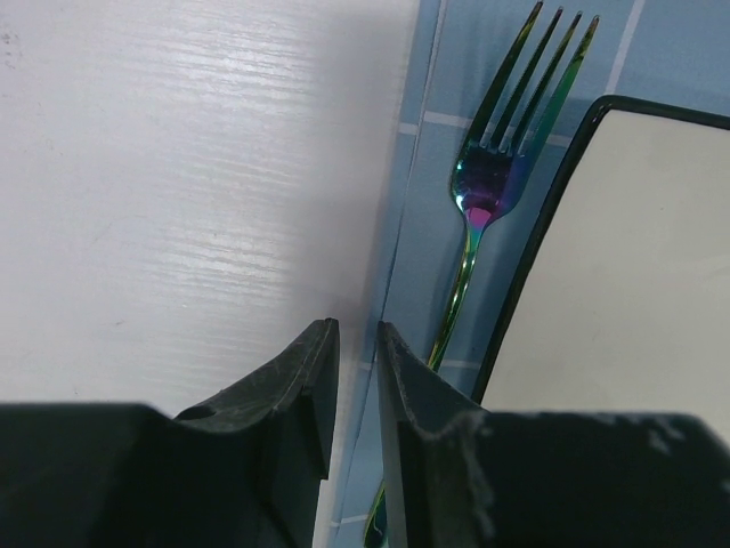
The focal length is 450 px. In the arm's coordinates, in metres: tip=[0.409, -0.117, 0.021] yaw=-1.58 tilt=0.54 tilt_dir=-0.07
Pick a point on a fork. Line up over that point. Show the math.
Fork: pixel (493, 168)
Going straight down, the gripper lands at: (356, 316)
Offset right in the picture ≈ 0.043 m
Offset up in the picture ≈ 0.051 m
Picture right, in the arm's axes = (cos(yaw), sin(yaw)) = (cos(-1.58), sin(-1.58)) = (-0.009, -1.000)
Picture up, in the arm's axes = (-sin(yaw), cos(yaw)) = (1.000, -0.009)
Move = offset right · picture right + offset up · picture up = 0.043 · (-0.009, -1.000) + 0.051 · (1.000, -0.009) = (0.051, -0.043) m
Goal = tip + move = (0.409, -0.117) + (0.051, -0.043) = (0.460, -0.160) m
Length of the move = √(0.051² + (-0.043)²) = 0.067 m
Lined up already (within 0.02 m)? 0.067 ≥ 0.02, so no
